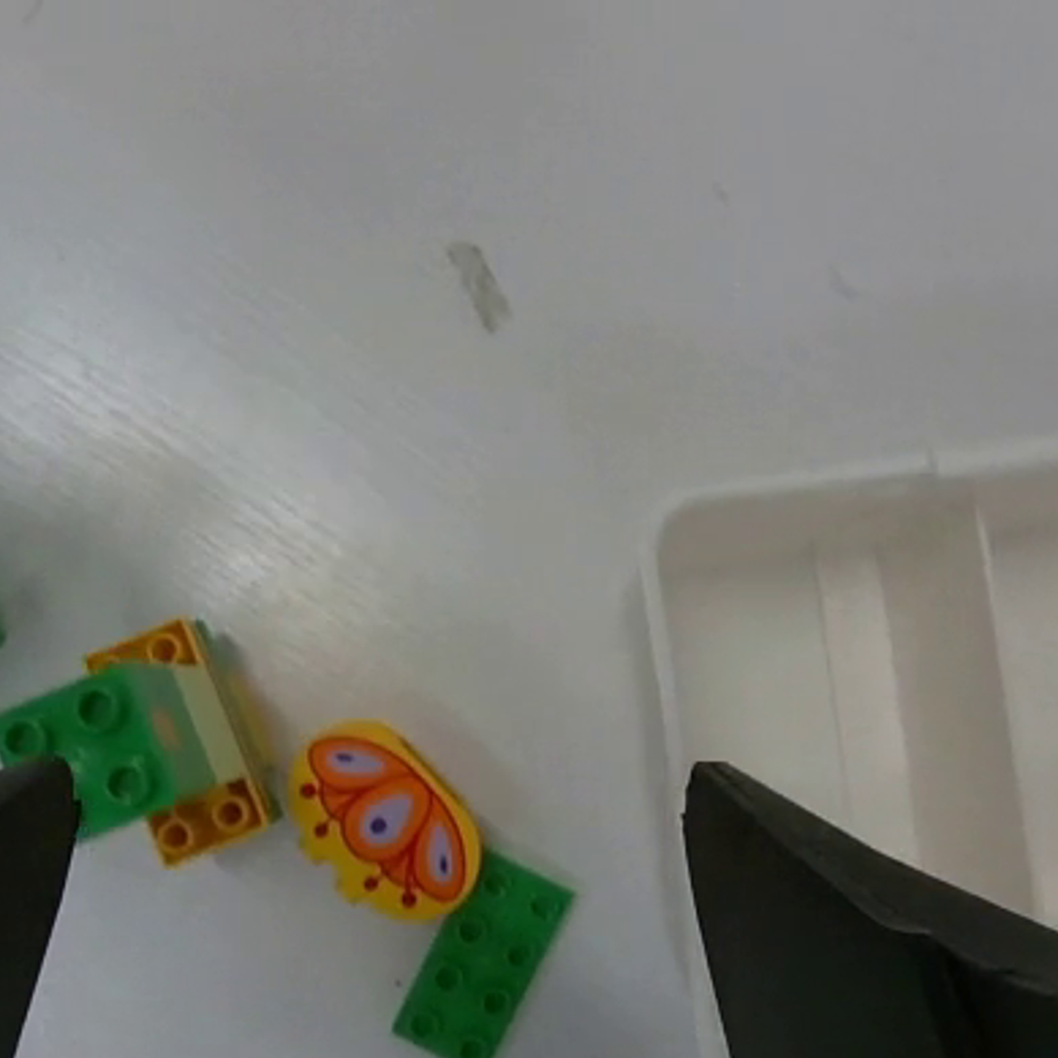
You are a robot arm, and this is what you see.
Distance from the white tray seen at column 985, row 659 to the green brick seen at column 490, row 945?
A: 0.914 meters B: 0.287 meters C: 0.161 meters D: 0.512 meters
C
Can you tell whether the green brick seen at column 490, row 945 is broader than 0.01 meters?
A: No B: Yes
B
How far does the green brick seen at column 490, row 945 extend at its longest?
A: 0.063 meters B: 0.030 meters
A
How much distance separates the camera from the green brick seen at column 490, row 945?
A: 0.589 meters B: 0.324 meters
B
